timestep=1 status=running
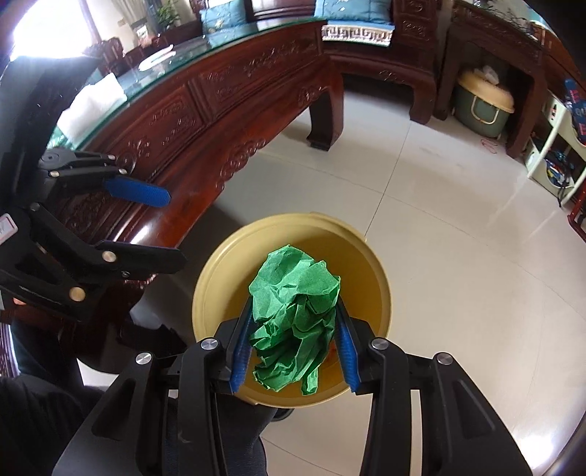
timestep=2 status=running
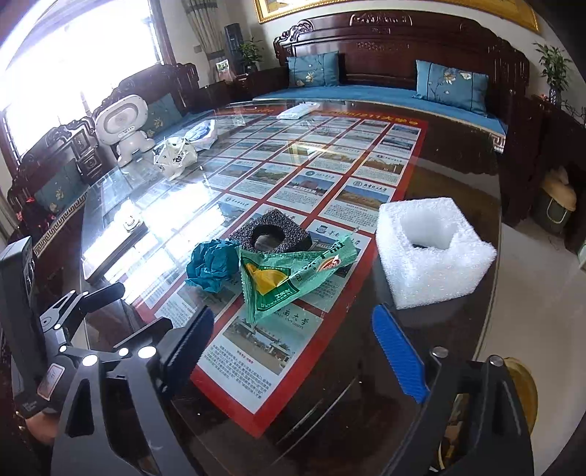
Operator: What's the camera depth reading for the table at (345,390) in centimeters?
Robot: 13.8
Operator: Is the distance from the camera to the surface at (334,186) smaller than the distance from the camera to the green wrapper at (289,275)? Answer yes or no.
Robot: no
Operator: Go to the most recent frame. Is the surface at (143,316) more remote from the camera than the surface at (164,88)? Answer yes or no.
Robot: no
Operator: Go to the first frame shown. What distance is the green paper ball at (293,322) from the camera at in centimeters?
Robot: 9.2
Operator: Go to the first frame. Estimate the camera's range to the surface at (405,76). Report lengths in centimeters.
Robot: 67.3
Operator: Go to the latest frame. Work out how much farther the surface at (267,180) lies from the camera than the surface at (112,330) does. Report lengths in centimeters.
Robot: 15.0
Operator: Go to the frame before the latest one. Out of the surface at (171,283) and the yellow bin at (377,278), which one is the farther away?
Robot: surface at (171,283)
